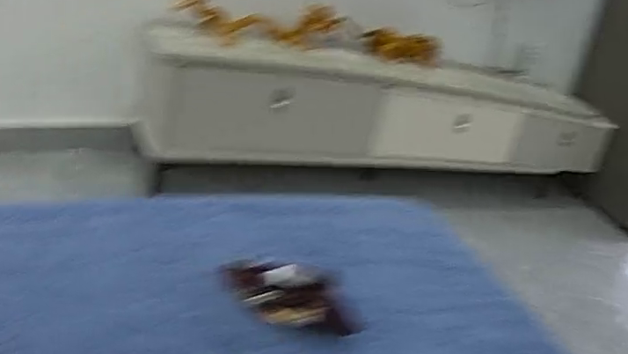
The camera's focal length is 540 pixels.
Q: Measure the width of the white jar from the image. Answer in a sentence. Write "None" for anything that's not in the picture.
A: None
